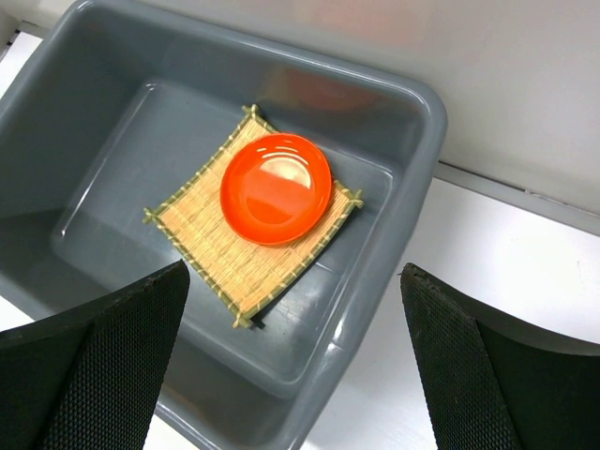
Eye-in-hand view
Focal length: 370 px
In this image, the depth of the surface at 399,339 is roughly 17 inches.
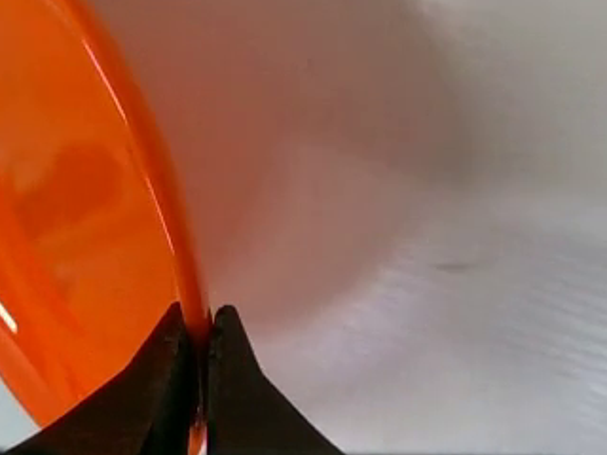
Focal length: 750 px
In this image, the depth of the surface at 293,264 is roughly 8 inches.
